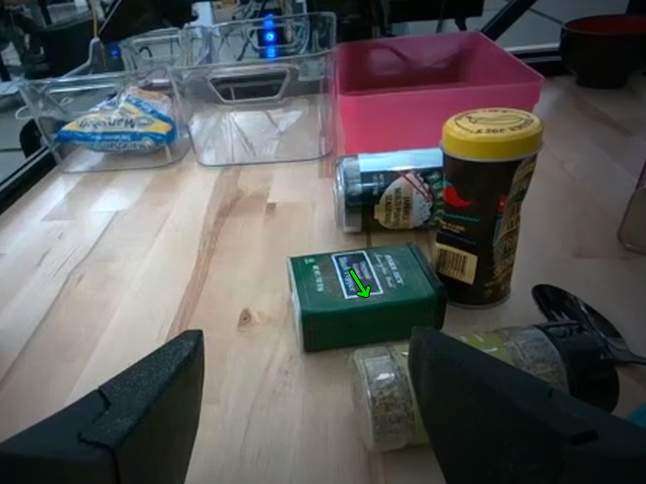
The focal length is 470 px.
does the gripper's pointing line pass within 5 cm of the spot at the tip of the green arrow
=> no
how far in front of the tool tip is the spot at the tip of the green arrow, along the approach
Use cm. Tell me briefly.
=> About 14.1 cm along the axis.
